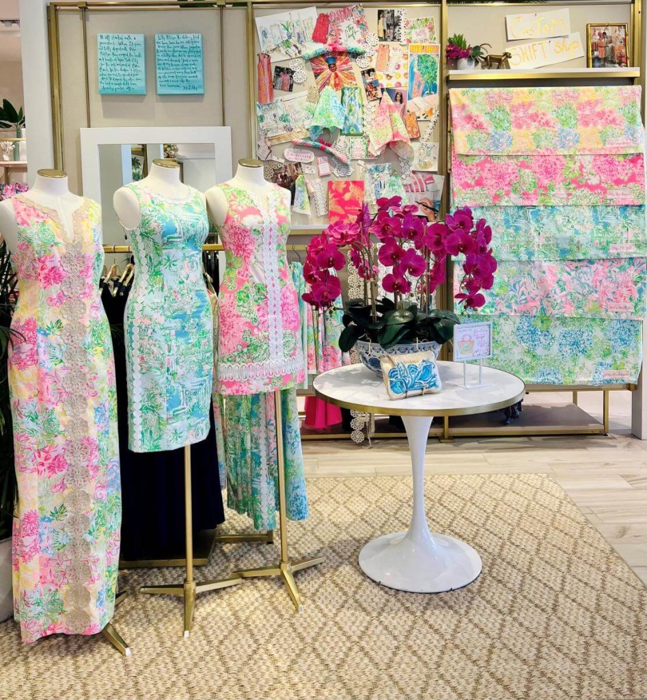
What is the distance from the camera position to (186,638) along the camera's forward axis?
2.11 m

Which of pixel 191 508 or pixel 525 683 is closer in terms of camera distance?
pixel 525 683

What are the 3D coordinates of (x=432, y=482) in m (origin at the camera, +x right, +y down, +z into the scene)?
(0.52, 0.64, 3.35)

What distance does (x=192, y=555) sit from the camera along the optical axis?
2.38 meters

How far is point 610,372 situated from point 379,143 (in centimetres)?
178

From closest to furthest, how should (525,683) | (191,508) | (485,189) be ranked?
(525,683) → (191,508) → (485,189)

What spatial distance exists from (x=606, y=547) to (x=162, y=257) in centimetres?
194

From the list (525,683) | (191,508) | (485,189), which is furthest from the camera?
(485,189)

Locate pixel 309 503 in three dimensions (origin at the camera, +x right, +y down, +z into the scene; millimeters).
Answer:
(-64, 689, 3141)

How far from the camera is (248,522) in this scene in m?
2.98

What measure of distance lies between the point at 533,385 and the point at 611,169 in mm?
1238

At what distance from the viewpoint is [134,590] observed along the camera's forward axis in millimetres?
2402

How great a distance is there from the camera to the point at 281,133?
3.80m

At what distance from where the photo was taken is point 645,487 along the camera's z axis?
10.7 ft

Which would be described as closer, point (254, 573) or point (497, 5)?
point (254, 573)

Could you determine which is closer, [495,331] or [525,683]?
[525,683]

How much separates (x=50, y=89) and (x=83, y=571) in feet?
8.97

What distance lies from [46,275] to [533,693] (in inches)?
67.3

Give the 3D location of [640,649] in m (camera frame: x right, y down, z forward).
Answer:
(0.90, 0.85, 1.99)

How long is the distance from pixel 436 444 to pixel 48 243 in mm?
2590

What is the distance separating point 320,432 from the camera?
4.09 metres

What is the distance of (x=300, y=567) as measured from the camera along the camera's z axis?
2.48m

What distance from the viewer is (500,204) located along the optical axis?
3.73m
